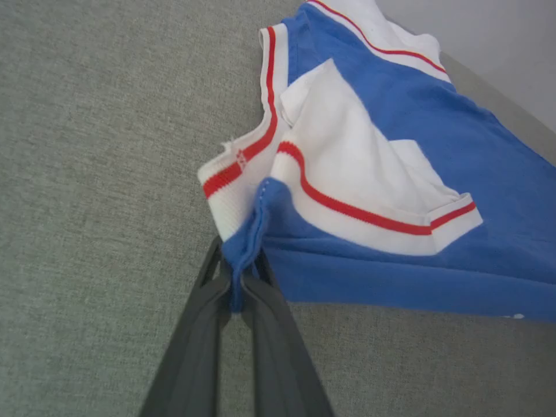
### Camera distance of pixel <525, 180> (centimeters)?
31.3 cm.

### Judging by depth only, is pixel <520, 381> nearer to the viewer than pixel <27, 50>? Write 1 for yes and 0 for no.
0

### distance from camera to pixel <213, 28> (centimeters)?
18.9 cm.

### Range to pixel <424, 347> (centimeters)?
20.2 cm.

